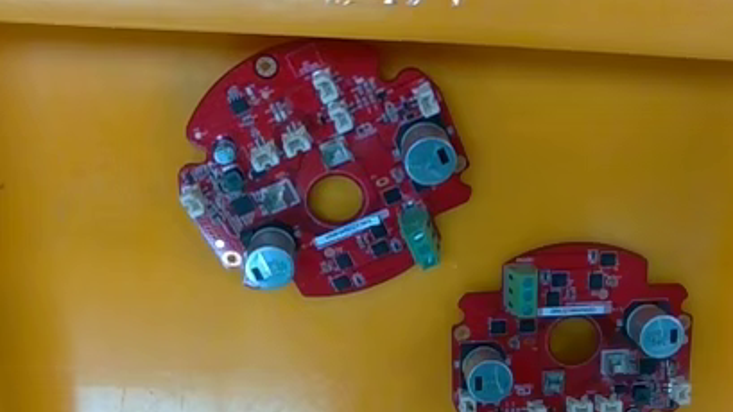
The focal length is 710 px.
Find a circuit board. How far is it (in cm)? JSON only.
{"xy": [637, 348], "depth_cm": 26.4}
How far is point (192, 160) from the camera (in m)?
0.24
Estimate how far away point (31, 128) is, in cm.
23.0
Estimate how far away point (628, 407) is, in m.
0.27
